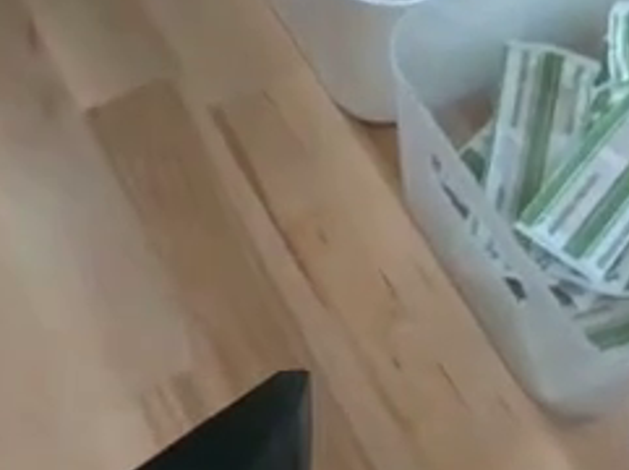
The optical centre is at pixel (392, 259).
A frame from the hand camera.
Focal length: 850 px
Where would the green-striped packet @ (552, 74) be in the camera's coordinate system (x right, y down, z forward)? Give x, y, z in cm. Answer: (5.2, -6.4, 30.2)
